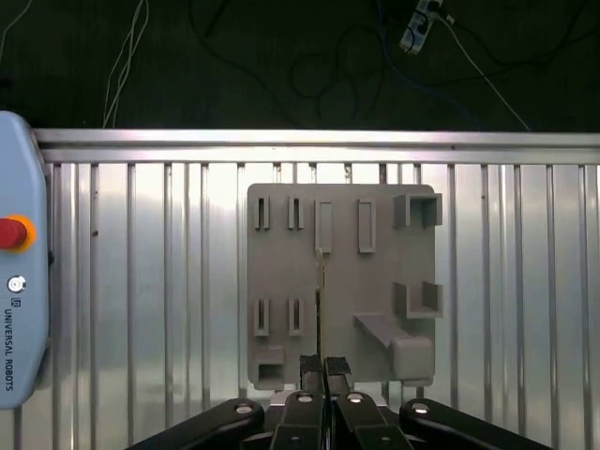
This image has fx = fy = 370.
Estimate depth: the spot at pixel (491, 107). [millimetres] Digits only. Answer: 1280
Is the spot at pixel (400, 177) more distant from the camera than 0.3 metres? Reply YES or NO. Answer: YES.
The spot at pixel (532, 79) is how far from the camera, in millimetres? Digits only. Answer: 1292
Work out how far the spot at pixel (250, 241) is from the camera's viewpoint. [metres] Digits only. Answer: 0.403
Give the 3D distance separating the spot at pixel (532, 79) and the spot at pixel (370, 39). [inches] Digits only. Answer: 23.1
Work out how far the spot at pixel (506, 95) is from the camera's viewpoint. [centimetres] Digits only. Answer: 128.5
